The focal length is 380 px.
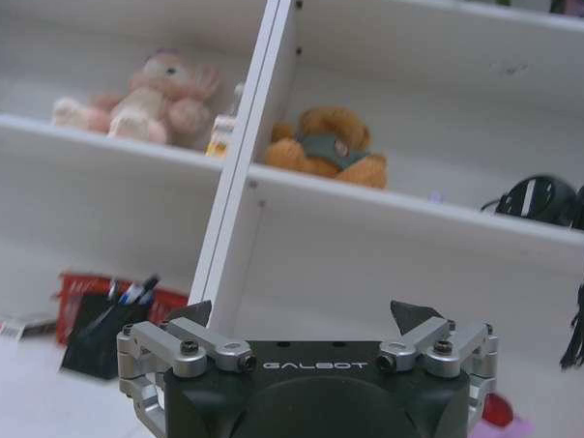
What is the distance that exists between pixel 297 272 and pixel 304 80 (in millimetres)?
430

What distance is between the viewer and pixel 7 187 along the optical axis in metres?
0.831

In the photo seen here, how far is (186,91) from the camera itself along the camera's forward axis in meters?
0.756

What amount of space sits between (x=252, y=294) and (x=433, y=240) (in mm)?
376

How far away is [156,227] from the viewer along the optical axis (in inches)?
31.73

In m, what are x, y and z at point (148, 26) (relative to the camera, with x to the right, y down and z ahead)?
(-0.321, -0.431, 0.837)

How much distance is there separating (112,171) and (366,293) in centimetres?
57.6

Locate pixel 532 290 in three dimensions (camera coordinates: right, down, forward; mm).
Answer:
(480, 143, 761)

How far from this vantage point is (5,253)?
804mm

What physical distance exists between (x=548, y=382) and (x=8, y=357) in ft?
3.029

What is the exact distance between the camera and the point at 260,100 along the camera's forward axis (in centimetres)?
59.8

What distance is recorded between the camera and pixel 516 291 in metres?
0.762

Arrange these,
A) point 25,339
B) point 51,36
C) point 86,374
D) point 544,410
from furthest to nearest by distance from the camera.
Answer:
1. point 51,36
2. point 544,410
3. point 25,339
4. point 86,374

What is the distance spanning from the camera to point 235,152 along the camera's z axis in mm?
582

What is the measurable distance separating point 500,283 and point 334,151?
0.431m

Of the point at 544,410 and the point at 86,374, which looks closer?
the point at 86,374

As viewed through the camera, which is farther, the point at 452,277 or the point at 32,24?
the point at 32,24

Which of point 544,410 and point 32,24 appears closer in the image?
point 544,410

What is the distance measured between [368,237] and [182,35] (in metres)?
0.609

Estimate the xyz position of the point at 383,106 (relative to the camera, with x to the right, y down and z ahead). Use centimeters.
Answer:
(20.2, -24.9, 84.4)

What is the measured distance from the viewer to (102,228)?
80.8 centimetres

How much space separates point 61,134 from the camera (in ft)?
1.946

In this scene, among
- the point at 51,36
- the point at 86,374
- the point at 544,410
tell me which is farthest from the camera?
the point at 51,36
